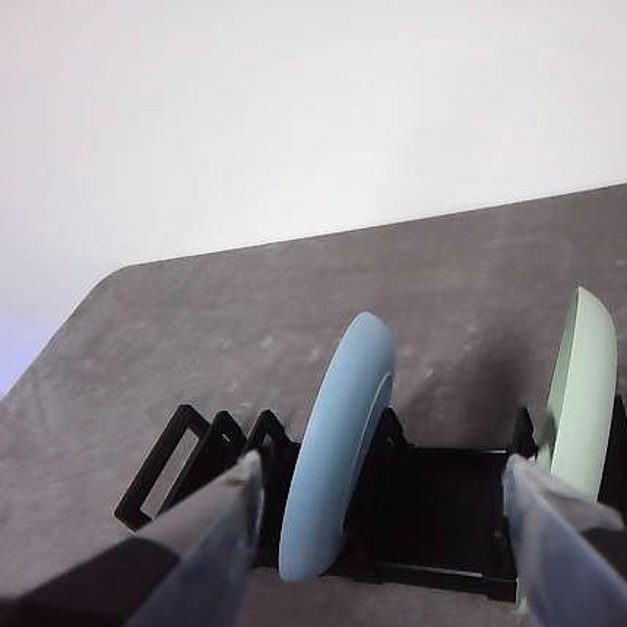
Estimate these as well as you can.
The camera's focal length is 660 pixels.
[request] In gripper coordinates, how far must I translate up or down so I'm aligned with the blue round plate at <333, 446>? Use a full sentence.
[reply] In the end effector's frame, the vertical correction needed to align with the blue round plate at <333, 446> is 12.0 cm down.
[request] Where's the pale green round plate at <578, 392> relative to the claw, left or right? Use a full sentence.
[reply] Horizontally, the pale green round plate at <578, 392> is offset from the gripper to the right.
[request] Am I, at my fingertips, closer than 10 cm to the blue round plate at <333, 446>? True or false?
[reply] false
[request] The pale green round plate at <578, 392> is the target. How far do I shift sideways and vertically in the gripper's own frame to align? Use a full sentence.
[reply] To line the gripper up with the pale green round plate at <578, 392> in its own frame, it should move 9.3 cm to the right and 6.1 cm down.
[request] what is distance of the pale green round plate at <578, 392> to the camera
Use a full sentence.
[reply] The pale green round plate at <578, 392> lies at roughly 31.6 cm from the camera.
